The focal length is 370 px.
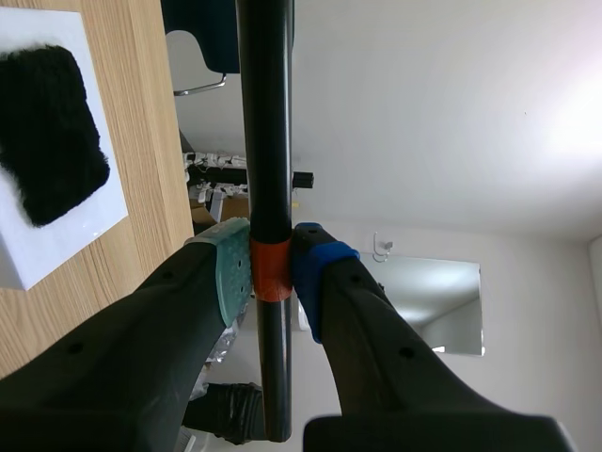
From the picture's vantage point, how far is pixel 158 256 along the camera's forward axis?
519mm

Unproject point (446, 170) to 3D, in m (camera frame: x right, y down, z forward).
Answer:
(0.738, -0.281, 1.945)

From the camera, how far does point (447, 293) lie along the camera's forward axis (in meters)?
2.355

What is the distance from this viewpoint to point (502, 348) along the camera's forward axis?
2.185m

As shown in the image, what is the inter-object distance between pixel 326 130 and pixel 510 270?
1.526 m

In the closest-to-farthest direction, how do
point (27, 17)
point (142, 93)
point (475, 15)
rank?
1. point (27, 17)
2. point (142, 93)
3. point (475, 15)

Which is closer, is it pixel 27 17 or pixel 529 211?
pixel 27 17

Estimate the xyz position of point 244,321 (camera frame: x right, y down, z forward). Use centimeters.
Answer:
(-40.8, 63.4, 239.3)

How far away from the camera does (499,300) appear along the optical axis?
7.504 feet

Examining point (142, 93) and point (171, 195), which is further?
point (171, 195)

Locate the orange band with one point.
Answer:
(271, 282)

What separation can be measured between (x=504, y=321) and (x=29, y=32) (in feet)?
8.372

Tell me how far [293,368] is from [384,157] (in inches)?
54.65

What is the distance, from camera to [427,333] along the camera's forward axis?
2.285m

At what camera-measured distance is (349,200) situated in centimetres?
234.2

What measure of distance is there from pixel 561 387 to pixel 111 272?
2.506 meters

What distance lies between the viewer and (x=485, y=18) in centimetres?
121.4

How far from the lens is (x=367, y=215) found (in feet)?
8.137
